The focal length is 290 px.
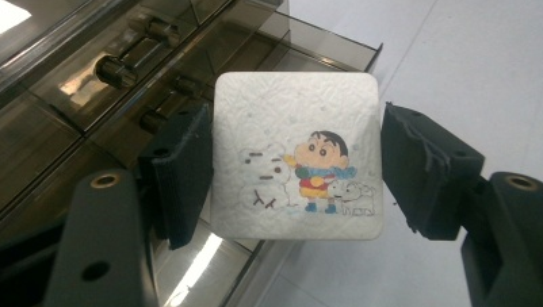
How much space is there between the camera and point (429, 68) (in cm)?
21.3

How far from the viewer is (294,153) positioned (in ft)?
0.31

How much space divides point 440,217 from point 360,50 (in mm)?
182

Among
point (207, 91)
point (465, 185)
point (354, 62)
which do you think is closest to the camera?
point (465, 185)

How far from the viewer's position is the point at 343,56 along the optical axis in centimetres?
22.4

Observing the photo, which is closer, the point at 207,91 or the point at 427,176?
the point at 427,176

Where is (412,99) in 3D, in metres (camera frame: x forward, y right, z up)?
(0.200, 0.097, 0.037)

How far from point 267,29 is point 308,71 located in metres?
0.04

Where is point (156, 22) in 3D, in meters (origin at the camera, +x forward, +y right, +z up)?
(0.115, -0.045, 0.051)

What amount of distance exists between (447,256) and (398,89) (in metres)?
0.11

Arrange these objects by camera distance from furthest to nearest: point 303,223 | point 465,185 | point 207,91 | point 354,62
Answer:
point 354,62 > point 207,91 > point 303,223 > point 465,185

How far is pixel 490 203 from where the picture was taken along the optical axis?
0.212 ft

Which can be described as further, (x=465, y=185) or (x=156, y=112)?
(x=156, y=112)

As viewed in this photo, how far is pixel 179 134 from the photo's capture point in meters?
0.08

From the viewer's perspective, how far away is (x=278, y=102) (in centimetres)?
9.9

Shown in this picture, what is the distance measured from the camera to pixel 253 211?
94mm

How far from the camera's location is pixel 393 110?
0.310 feet

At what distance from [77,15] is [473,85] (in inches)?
9.08

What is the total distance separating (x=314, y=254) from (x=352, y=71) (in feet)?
0.44

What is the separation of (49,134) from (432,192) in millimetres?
124

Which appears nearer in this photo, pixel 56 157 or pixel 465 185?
pixel 465 185

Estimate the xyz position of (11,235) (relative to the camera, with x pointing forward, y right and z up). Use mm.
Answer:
(111, -97, -31)

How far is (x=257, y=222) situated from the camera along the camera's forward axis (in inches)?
3.66
